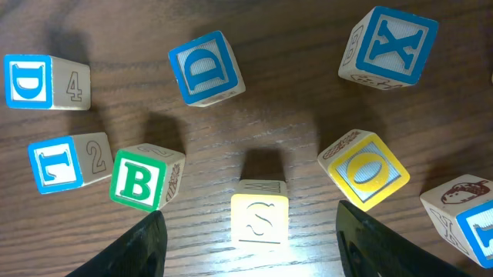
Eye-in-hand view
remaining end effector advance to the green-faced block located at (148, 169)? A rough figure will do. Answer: ~0.04 m
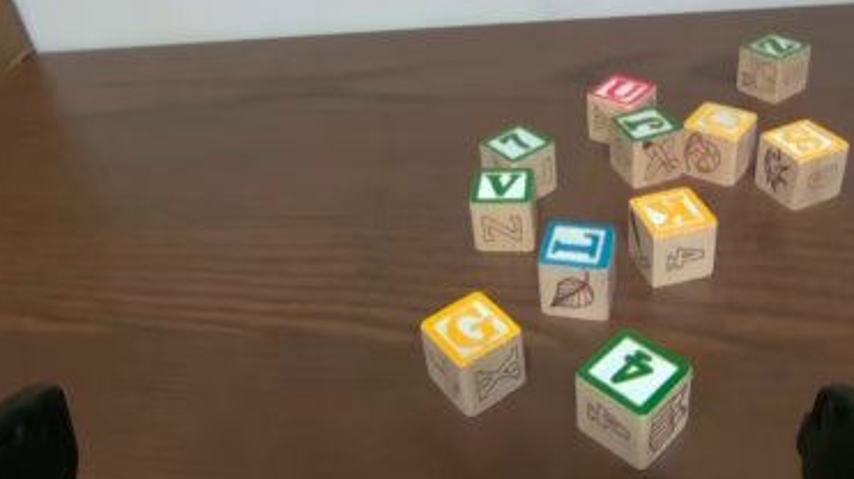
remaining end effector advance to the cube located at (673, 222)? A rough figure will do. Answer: ~0.21 m
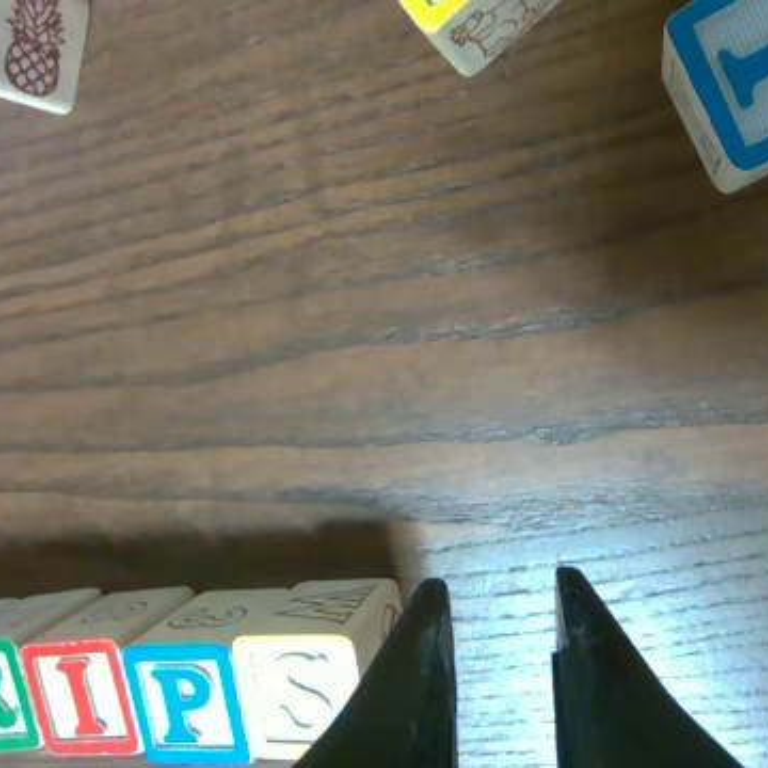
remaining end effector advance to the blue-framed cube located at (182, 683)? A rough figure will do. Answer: ~0.04 m
